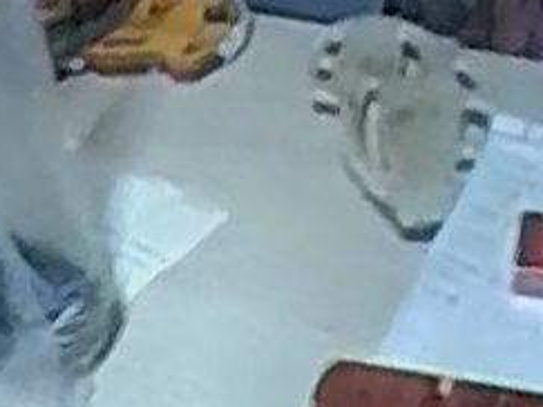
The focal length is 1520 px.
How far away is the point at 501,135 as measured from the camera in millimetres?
1021

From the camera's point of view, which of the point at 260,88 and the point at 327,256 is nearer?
the point at 327,256

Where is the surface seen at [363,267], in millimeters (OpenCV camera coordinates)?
(59, 41, 988)

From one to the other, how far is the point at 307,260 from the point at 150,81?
257mm

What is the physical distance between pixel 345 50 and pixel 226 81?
0.317ft

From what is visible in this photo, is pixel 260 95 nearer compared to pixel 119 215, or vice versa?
pixel 119 215

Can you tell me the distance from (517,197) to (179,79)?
0.310m

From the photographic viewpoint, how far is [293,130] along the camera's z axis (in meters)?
1.125

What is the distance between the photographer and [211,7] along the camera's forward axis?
1225mm

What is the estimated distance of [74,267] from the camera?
925mm

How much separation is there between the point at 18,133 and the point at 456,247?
28.5cm

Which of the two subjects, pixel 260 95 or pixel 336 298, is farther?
pixel 260 95

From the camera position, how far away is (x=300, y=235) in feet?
3.452

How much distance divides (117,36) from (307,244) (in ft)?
1.030

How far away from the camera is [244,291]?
3.389 feet

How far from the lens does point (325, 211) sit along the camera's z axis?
41.57 inches

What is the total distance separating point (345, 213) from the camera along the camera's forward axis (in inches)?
41.20

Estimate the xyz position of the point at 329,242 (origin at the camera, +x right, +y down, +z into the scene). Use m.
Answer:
(0.039, 0.026, 1.032)

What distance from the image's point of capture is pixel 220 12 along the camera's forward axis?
122.0cm

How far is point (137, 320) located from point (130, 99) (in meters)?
0.258

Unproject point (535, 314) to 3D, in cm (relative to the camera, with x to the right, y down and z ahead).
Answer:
(15.6, 6.5, 92.2)
